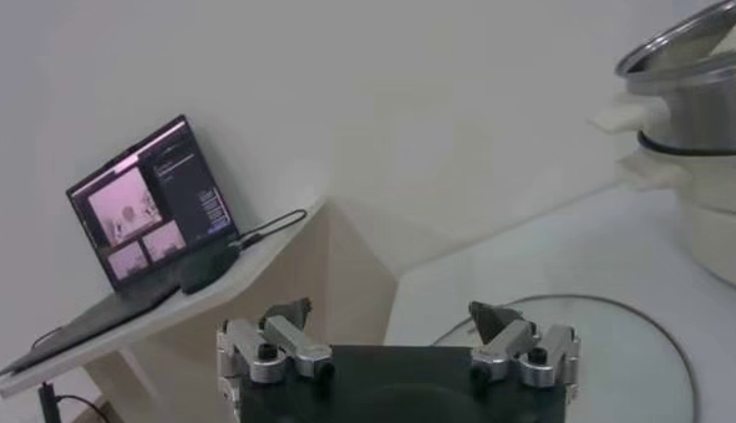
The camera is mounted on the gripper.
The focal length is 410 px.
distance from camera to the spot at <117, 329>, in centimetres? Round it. 58 cm
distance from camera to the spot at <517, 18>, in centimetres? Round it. 62 cm
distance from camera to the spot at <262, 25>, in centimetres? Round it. 71 cm
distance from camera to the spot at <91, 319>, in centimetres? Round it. 73 cm
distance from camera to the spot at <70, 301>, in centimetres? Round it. 101 cm
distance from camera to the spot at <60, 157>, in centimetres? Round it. 88 cm
